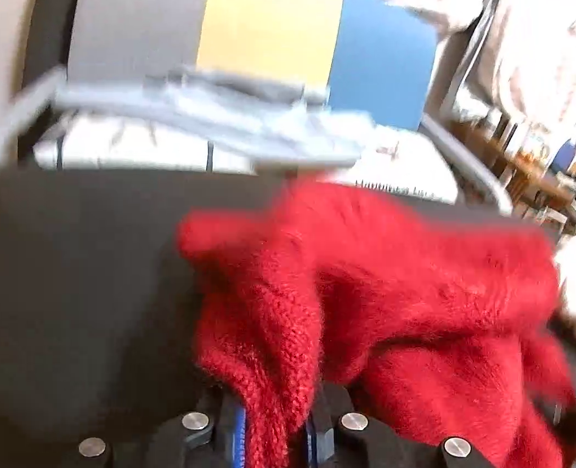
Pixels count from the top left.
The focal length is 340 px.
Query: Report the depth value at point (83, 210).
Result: 29.9 cm
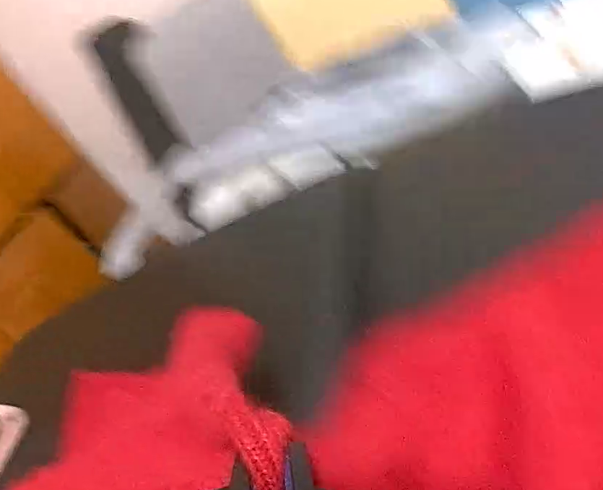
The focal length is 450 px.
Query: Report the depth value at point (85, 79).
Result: 135.4 cm
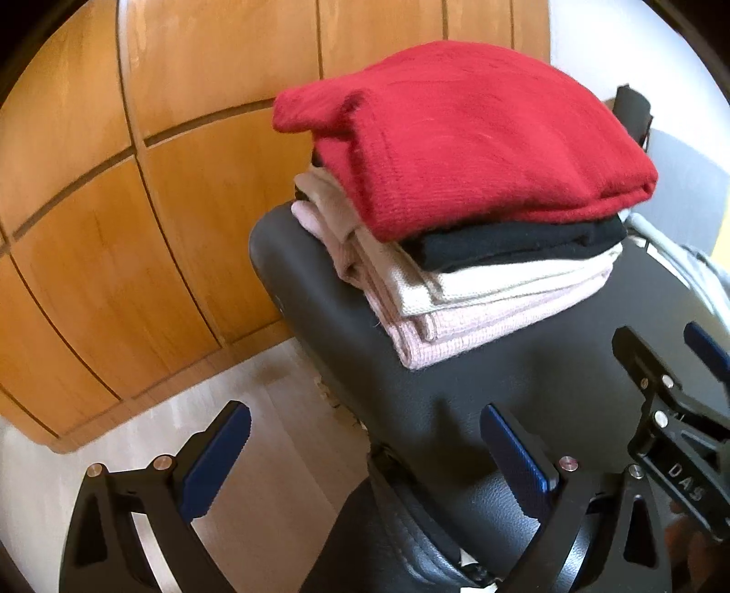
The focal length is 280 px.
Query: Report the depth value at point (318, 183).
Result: 26.2 cm
